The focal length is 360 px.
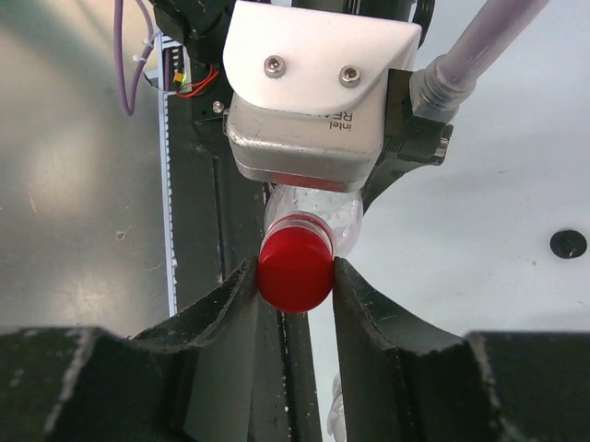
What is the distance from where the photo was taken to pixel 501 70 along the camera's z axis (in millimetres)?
417

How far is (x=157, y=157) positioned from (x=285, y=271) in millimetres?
380

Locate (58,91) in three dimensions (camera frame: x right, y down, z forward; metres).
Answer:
(-0.333, -0.183, 0.493)

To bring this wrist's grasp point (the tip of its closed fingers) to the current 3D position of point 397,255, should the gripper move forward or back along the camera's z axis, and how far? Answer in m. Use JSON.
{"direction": "forward", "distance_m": 0.250}

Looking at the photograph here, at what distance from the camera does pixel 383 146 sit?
9.8cm

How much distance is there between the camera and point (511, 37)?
71 millimetres

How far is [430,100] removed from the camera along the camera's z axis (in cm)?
8.7

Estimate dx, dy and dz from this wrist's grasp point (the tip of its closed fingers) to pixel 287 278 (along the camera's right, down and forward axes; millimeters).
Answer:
(-3, 4, -16)

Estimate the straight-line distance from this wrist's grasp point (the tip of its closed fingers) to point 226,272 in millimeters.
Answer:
285

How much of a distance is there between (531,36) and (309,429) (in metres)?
0.514

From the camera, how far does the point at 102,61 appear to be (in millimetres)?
492

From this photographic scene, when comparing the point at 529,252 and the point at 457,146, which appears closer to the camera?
the point at 529,252

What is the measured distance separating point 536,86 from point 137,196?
1.612 ft

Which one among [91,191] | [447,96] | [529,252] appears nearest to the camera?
[447,96]

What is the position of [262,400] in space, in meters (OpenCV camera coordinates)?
(-0.040, 0.193, 0.391)

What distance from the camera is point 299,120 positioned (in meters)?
0.092

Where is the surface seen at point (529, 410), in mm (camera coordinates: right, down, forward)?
(19, 16, 30)

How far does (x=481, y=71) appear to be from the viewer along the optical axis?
79mm

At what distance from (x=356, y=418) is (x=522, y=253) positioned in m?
0.381

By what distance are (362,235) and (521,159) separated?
19.5 cm

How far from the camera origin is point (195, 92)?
0.450 meters

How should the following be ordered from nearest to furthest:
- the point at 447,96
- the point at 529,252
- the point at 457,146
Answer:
the point at 447,96 < the point at 529,252 < the point at 457,146

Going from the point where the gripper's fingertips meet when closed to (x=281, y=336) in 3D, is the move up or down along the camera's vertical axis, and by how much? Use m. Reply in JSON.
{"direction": "down", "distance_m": 0.110}

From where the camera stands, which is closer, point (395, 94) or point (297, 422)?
point (395, 94)

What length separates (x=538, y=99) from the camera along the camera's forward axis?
405 millimetres

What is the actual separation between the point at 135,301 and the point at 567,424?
1.512 ft

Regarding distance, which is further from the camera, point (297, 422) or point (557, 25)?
point (557, 25)
